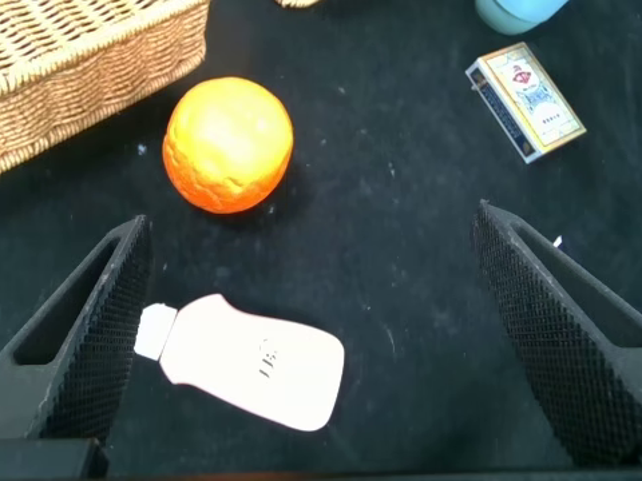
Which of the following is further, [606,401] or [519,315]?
[519,315]

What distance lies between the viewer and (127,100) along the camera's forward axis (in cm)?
26.2

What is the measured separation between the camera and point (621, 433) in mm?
74

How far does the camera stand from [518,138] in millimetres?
378

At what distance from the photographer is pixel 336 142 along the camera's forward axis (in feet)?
1.048

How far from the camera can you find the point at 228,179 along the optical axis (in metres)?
0.219

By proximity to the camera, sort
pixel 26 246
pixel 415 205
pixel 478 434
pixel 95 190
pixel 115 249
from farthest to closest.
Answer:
pixel 415 205, pixel 478 434, pixel 95 190, pixel 26 246, pixel 115 249

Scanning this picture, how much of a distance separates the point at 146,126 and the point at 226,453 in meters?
0.204

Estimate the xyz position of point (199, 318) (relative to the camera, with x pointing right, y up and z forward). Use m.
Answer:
(-0.063, -0.041, 0.220)

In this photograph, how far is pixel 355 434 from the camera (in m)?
0.258

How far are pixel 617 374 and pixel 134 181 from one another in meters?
0.251

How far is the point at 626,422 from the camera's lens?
7.3 centimetres

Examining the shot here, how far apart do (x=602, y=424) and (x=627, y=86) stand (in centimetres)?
50.3

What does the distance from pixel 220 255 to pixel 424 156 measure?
18.0cm

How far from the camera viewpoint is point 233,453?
0.230m

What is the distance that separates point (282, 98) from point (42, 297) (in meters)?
0.206

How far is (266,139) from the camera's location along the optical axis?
0.223m

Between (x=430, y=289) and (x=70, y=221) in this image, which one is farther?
(x=430, y=289)

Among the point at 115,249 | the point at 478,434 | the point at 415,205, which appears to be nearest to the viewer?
the point at 115,249

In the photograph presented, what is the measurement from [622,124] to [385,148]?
0.874 ft

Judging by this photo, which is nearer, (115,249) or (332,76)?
(115,249)

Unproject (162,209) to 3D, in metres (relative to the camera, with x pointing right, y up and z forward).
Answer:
(-0.097, 0.019, 0.257)

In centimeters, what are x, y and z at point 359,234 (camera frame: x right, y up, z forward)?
(2.5, 0.4, 30.2)
